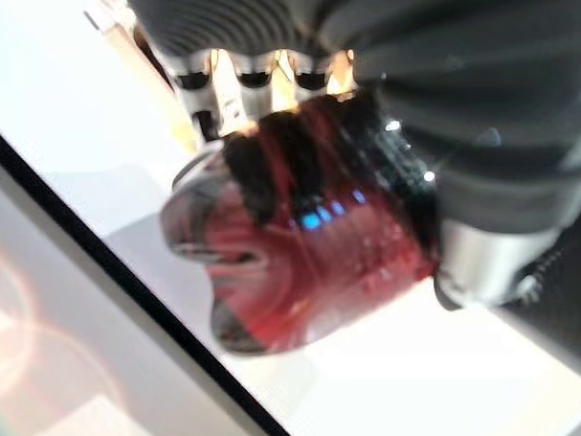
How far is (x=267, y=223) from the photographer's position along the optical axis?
77 millimetres

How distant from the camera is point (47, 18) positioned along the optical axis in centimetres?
19.1

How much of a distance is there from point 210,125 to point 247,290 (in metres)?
0.089

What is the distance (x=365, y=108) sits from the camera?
0.267 ft

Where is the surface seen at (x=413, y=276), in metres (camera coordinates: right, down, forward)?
(0.035, 0.017, 0.084)

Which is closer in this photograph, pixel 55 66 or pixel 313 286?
pixel 313 286

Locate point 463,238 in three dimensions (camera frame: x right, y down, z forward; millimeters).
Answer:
(40, 5, 69)

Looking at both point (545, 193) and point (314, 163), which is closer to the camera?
point (545, 193)

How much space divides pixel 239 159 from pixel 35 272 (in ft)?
0.631

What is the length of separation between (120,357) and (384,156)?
21.5cm

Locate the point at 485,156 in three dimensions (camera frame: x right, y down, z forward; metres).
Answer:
(0.035, -0.011, 0.053)

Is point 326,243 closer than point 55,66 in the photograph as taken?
Yes

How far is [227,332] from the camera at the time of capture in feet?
0.277

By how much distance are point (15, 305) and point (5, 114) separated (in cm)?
11.9

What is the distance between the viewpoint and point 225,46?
81 millimetres

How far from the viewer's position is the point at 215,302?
85mm

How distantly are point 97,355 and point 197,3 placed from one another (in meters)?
0.218

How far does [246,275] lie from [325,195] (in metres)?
0.030

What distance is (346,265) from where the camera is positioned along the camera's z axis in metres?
0.079

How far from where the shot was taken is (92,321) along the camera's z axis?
19.7cm

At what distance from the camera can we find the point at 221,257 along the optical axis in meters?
0.080

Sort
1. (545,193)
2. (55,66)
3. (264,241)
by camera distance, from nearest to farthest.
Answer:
(545,193)
(264,241)
(55,66)

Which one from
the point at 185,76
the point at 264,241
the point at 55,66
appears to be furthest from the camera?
the point at 55,66
